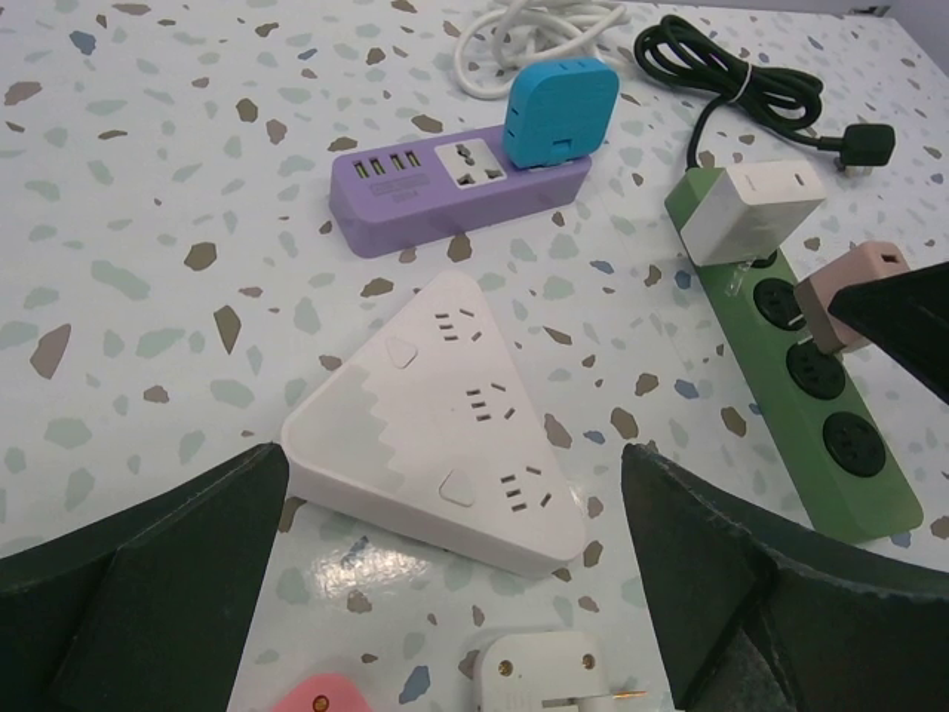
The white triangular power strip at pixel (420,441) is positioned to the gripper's left.
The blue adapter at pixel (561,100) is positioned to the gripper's right.
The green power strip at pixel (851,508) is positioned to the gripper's right.
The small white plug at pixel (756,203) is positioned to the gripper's right.
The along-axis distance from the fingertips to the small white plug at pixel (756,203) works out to 18 centimetres.
